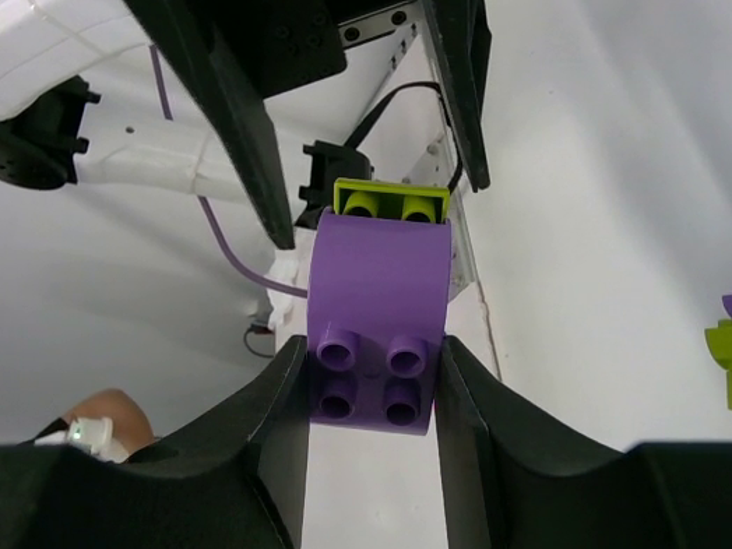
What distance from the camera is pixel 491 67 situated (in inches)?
22.57

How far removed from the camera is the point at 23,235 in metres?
1.097

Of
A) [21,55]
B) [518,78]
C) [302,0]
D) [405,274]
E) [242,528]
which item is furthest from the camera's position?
[518,78]

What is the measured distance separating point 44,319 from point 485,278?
1.196m

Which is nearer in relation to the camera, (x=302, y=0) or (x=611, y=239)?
(x=302, y=0)

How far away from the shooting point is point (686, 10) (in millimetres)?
359

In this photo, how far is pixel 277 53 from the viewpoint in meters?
0.215

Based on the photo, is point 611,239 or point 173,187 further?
point 173,187

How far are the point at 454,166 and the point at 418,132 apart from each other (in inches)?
4.69

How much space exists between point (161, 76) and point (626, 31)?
54.0 cm

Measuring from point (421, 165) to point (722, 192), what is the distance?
378 mm

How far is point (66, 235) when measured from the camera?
1.117 meters

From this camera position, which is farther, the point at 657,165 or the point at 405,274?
the point at 657,165

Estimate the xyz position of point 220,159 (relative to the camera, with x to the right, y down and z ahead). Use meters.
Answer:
(-0.127, -0.100, 0.483)

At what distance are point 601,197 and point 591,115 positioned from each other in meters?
0.072

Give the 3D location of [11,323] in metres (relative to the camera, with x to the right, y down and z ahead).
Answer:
(-0.833, 0.115, 1.312)

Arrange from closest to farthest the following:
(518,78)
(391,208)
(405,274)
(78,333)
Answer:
1. (405,274)
2. (391,208)
3. (518,78)
4. (78,333)

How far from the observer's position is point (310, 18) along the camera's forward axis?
0.207 m

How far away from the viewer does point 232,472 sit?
6.6cm

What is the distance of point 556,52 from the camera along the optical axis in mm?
478

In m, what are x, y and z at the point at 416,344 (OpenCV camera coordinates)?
(0.012, 0.016, 0.124)

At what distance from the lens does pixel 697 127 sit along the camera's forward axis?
1.106 feet

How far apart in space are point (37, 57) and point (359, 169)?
10.73 inches
